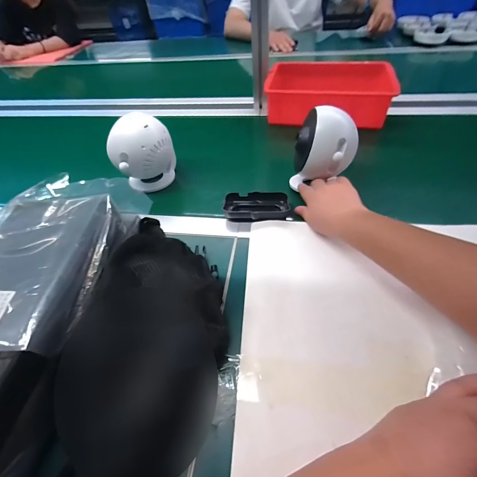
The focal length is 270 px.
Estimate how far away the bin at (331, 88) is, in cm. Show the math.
Endpoints: (264, 93), (400, 93)
Physical size ~ 34.4 cm
Size in the image = 400 - 264 = 136 px
Depth = focal length * physical size / size in the image = 270 * 34.4 / 136 = 68.3 cm
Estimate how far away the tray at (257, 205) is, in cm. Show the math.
Endpoints: (222, 207), (290, 206)
Physical size ~ 11.6 cm
Size in the image = sqrt((290 - 222)**2 + (207 - 206)**2) = 68 px
Depth = focal length * physical size / size in the image = 270 * 11.6 / 68 = 46.1 cm
